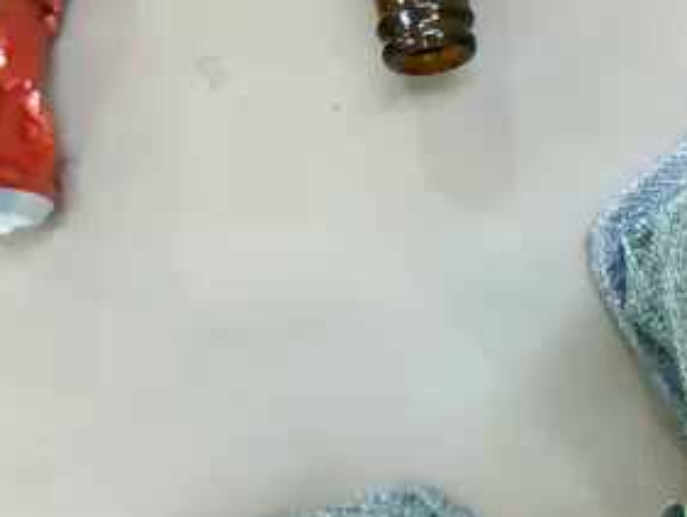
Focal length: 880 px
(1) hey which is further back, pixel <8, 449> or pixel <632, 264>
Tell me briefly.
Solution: Comparing how far pixel <8, 449> and pixel <632, 264> are from the camera, the farther is pixel <8, 449>.
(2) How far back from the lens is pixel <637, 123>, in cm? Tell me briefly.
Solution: From the lens, pixel <637, 123> is about 25.0 cm away.
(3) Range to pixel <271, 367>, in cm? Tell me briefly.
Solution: From the lens, pixel <271, 367> is about 25.8 cm away.
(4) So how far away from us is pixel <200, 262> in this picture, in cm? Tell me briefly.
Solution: Looking through the camera, pixel <200, 262> is about 26.7 cm away.
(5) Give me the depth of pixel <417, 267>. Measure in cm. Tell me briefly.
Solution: The estimated depth of pixel <417, 267> from the camera is 25.5 cm.
